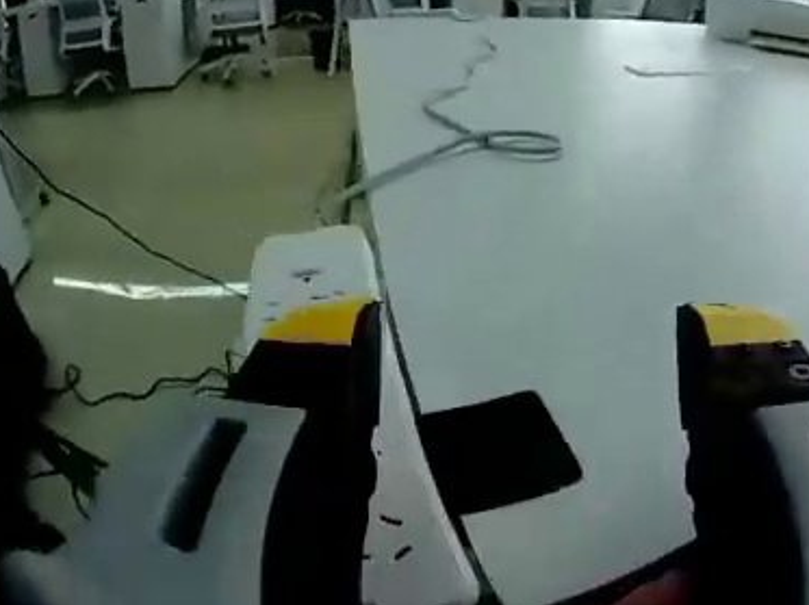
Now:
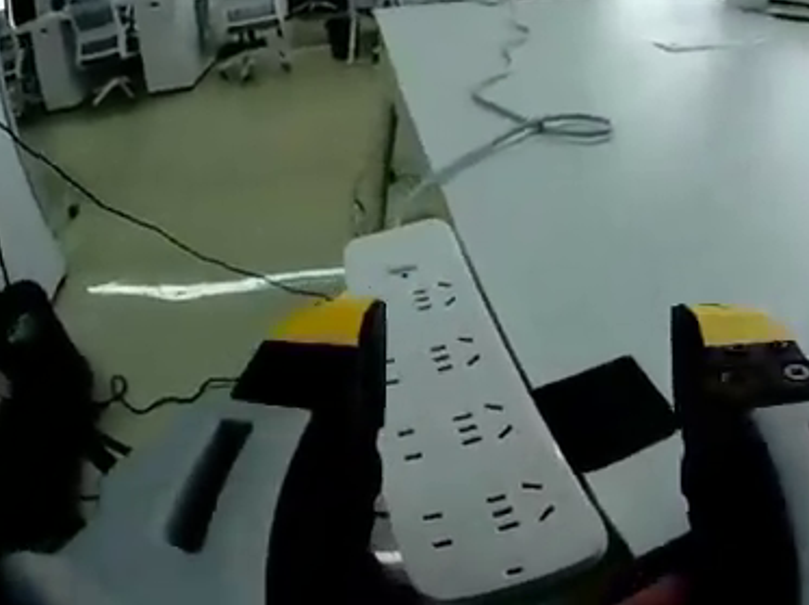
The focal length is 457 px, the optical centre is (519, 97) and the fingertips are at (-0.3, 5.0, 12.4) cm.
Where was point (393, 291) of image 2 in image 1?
[295, 295]
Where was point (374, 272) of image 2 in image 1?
[280, 274]
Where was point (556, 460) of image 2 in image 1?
[426, 496]
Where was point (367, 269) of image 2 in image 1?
[274, 271]
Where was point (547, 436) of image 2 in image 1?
[423, 469]
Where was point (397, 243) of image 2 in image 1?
[308, 247]
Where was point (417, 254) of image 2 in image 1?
[325, 259]
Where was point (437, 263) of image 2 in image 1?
[343, 270]
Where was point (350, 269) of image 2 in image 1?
[258, 271]
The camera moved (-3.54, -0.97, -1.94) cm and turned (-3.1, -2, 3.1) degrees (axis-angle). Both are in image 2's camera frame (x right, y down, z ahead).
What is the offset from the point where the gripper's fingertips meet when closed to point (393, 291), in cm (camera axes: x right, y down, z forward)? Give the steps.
In image 1: (295, 295)
Lens distortion: too large to triangulate
Depth by eye: about 22.9 cm
Right of the camera: about -7.0 cm
Down from the camera: about 10.7 cm
From the fingertips = (right, down, depth) - fingertips = (-7.0, 10.7, 22.9) - (-0.3, 5.0, 12.4) = (-6.7, 5.7, 10.5) cm
Would closing now pinch that exact spot? no
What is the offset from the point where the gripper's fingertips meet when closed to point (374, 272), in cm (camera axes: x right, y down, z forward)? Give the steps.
In image 1: (280, 274)
Lens distortion: too large to triangulate
Depth by eye: about 24.5 cm
Right of the camera: about -8.6 cm
Down from the camera: about 10.3 cm
From the fingertips = (right, down, depth) - fingertips = (-8.6, 10.3, 24.5) - (-0.3, 5.0, 12.4) = (-8.3, 5.3, 12.1) cm
Would closing now pinch that exact spot? no
